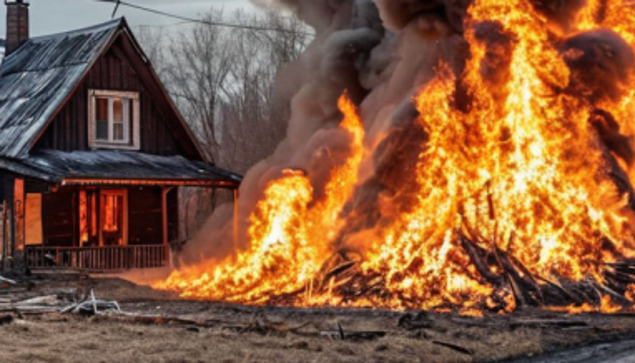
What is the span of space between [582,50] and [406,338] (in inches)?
456

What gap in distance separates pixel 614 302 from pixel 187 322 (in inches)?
345

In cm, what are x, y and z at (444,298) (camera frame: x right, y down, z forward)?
(247, 227, 2178)

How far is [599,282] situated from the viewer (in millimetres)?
22546

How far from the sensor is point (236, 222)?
101 ft

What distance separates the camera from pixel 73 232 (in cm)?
3363

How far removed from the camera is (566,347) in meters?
16.3

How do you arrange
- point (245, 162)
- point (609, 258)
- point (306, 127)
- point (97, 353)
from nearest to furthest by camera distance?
point (97, 353) < point (609, 258) < point (306, 127) < point (245, 162)

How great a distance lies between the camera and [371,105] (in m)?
27.3

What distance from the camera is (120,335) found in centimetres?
1607

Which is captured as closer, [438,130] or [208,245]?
[438,130]

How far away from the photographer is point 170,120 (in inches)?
1413

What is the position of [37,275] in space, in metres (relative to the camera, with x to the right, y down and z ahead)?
(-7.13, 2.38, 29.01)

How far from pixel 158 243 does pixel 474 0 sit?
550 inches

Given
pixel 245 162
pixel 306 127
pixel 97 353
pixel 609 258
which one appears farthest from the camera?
pixel 245 162

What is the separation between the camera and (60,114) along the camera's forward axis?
32.8m

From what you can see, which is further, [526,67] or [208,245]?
[208,245]

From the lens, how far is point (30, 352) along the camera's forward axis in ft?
45.5

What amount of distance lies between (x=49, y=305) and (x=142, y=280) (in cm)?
877

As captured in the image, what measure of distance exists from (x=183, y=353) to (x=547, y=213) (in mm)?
12343

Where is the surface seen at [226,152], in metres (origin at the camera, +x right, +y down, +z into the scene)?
(-4.81, -1.57, 59.87)

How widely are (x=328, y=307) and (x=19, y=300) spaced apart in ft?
19.0

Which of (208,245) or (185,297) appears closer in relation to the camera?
(185,297)
